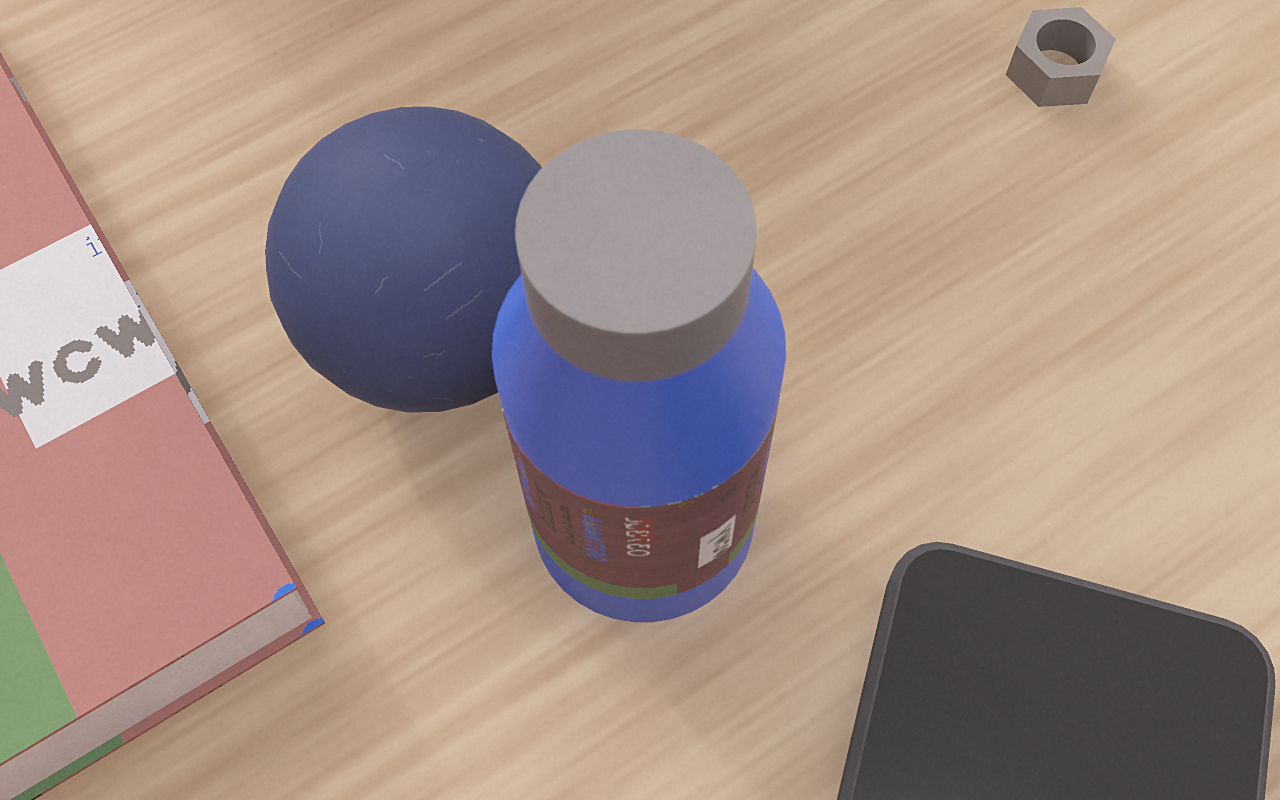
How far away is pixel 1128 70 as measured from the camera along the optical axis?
29.9 cm

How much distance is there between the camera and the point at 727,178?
6.52 inches

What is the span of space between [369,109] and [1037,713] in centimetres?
19.0

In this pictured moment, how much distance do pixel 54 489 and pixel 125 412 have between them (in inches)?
0.71

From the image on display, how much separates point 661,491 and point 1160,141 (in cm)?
16.9

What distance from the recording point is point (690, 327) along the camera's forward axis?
0.158m

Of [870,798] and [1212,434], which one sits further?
[1212,434]

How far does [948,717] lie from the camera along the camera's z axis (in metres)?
0.227

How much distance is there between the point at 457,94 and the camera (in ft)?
0.977

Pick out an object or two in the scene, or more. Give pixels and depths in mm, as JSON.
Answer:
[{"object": "ball", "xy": [400, 255], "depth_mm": 217}]

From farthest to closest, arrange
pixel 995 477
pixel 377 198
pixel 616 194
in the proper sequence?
pixel 995 477, pixel 377 198, pixel 616 194

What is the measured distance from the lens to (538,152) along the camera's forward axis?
29.1 centimetres

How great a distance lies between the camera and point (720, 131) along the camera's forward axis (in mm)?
293

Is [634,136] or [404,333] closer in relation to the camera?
[634,136]

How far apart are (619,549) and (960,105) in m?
0.146

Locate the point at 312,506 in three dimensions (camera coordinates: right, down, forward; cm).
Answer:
(-6.4, 2.1, 25.5)

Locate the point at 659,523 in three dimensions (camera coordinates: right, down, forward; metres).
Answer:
(0.003, 0.019, 0.197)

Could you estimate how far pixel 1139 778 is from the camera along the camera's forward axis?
223mm
